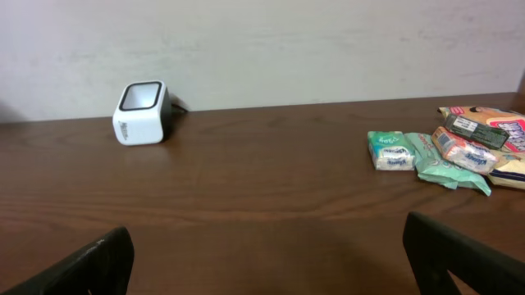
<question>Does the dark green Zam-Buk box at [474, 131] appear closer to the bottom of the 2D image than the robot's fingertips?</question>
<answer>no</answer>
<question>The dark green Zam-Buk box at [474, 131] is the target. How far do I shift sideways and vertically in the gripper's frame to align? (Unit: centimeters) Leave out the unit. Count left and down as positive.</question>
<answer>[-28.3, 5.6]</answer>
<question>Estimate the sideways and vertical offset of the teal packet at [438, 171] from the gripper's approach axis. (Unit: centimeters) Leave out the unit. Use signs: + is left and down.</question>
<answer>[-23.2, 10.2]</answer>
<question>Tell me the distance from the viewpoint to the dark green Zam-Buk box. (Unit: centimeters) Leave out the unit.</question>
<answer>35.0</answer>
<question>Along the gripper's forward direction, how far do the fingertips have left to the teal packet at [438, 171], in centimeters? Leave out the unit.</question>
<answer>23.0</answer>
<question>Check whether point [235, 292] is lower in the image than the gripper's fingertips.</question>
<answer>yes</answer>
